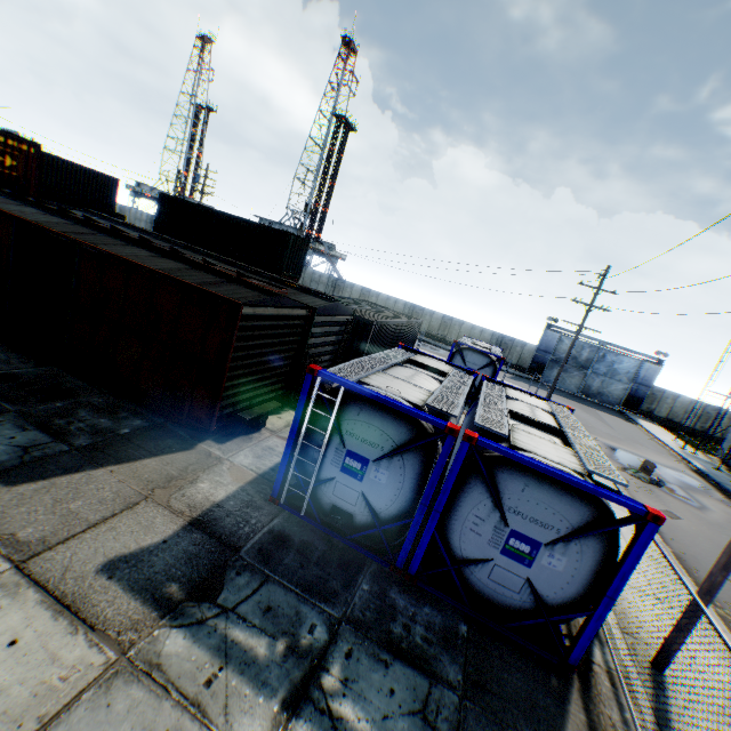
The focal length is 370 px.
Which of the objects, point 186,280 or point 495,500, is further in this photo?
point 186,280

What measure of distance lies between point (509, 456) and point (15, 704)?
21.1 feet

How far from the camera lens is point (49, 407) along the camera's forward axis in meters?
8.23

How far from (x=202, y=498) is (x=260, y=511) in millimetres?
1127

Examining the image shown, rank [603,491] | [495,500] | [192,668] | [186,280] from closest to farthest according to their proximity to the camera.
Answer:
[192,668]
[603,491]
[495,500]
[186,280]

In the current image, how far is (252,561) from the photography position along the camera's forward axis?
6020mm

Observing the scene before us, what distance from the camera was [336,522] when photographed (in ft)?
23.4

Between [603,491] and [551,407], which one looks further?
[551,407]

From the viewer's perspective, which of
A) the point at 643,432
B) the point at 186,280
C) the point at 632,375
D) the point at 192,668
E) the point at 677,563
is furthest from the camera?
the point at 632,375

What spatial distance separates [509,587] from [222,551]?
15.8 feet

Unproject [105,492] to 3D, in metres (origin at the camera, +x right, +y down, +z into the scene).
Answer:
(-4.56, 2.23, 6.41)

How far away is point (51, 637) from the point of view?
4.18 metres

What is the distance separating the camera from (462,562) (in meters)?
6.37

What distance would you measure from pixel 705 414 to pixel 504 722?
148 ft

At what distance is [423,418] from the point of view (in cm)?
624

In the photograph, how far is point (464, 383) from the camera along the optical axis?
1016cm

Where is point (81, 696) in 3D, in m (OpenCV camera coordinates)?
(-2.94, 3.42, 3.79)

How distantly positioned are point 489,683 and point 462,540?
74.4 inches

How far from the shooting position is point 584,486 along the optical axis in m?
5.52

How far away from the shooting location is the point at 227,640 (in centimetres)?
474

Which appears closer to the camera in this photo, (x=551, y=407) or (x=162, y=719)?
(x=162, y=719)

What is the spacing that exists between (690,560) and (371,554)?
36.9ft

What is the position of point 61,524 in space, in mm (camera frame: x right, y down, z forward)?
(-4629, 2423, 5559)
